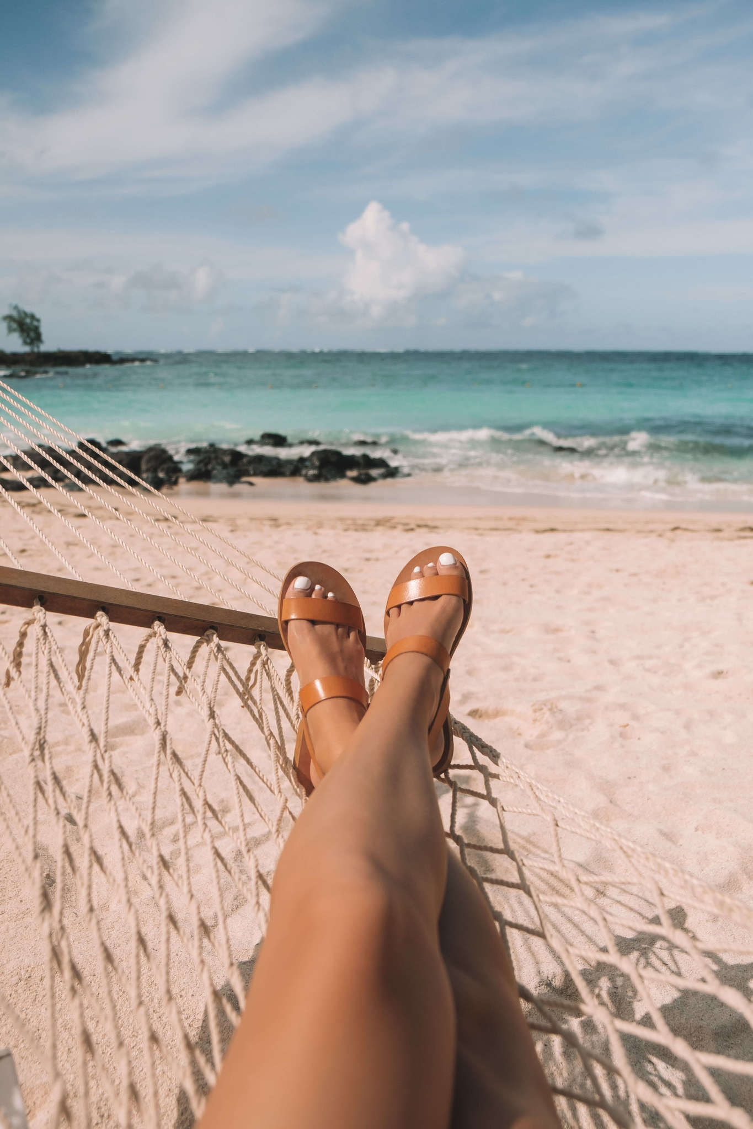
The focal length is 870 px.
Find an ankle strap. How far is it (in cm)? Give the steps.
Position in the image: (419, 649)
Edge pixels: (384, 656), (445, 647)
Apparent span = √((445 - 384)² + (656 - 647)²) = 62 px
Physical span ≈ 5.8 cm
Depth = focal length × physical span / apparent span = 870 × 5.8 / 62 = 81.4 cm
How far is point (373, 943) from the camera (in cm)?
47.3
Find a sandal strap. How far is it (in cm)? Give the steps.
Position in the image: (322, 612)
Edge pixels: (281, 607), (362, 617)
Apparent span = √((362 - 281)² + (617 - 607)²) = 82 px
Physical span ≈ 8.9 cm
Depth = focal length × physical span / apparent span = 870 × 8.9 / 82 = 94.4 cm
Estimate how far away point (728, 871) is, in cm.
94.0
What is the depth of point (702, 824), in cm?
102.4
